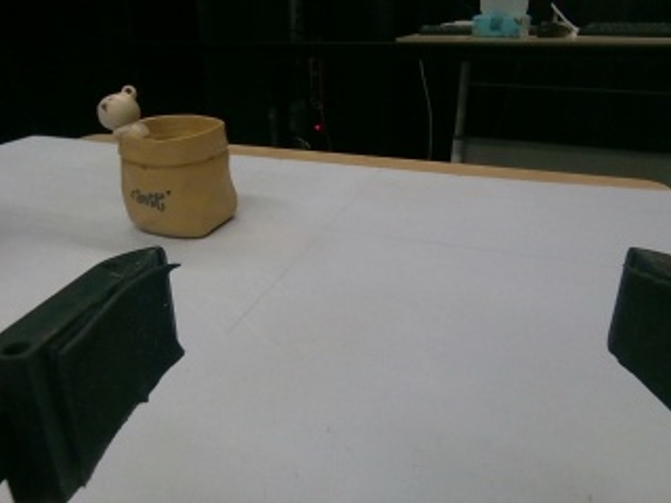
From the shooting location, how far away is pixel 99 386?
0.068 meters

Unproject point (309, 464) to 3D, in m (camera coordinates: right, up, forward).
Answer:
(-0.010, -0.081, 0.174)

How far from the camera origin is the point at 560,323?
239mm

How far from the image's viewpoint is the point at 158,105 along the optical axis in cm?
154.1

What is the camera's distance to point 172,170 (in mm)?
320

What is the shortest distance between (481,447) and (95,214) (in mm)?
358

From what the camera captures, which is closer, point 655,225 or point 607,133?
point 655,225

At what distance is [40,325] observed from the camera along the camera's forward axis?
6.3cm

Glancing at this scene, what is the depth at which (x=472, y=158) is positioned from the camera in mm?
1742

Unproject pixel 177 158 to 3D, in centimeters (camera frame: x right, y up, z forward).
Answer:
(-10.8, 6.4, 31.6)

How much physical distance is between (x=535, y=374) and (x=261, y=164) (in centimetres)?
37.6

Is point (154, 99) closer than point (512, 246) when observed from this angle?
No

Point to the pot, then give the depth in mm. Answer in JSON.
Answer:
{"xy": [175, 175], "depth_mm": 322}

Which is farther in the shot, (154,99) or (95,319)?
(154,99)

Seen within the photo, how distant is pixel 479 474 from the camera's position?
0.166m

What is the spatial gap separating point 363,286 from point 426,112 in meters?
1.580

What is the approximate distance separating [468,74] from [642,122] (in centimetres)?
60.1

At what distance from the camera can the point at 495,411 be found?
0.625 ft
